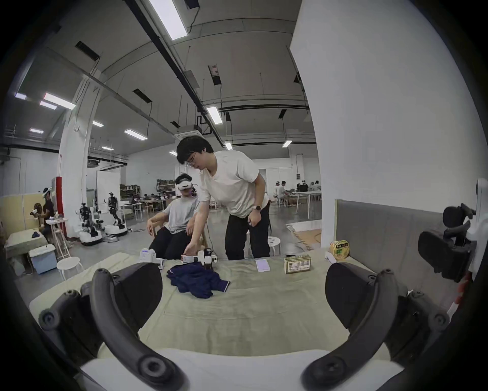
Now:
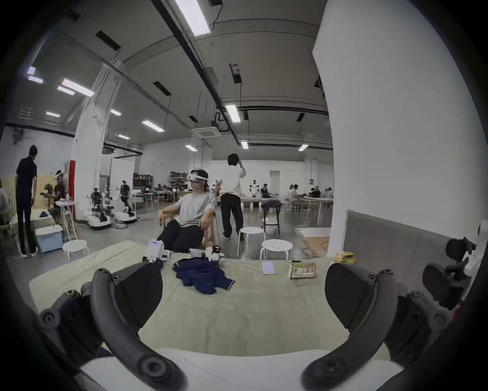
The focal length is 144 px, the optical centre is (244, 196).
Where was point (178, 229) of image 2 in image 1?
[168, 237]
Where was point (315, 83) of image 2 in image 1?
[295, 78]
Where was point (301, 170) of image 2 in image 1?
[287, 166]
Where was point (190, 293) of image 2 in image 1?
[187, 299]
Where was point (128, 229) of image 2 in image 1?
[120, 242]
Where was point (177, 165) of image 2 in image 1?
[163, 173]
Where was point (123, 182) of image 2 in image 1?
[111, 195]
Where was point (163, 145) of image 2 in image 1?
[147, 153]
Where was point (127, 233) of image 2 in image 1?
[119, 246]
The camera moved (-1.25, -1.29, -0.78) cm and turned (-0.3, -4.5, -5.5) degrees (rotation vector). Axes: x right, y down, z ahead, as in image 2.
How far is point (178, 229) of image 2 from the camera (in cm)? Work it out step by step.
In image 1: (168, 237)
Lens distortion: too large to triangulate
Depth by eye ≈ 129.3 cm
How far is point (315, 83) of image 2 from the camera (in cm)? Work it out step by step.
In image 1: (295, 78)
Lens distortion: too large to triangulate
Depth by eye ≈ 411.6 cm
